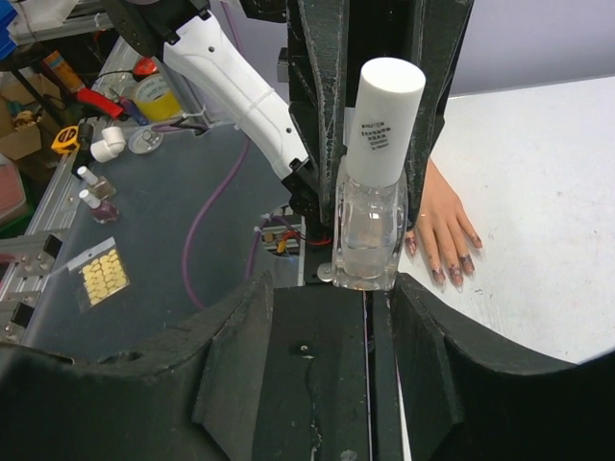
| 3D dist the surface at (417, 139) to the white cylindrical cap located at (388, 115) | 4 centimetres. |
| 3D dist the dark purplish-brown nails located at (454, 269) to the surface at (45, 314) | 60 centimetres. |
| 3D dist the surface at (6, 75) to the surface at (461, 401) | 282 centimetres. |
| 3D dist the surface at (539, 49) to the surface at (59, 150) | 92 centimetres. |
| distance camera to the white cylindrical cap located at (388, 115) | 10 centimetres. |
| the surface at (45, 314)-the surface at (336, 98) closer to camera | The surface at (336, 98). |
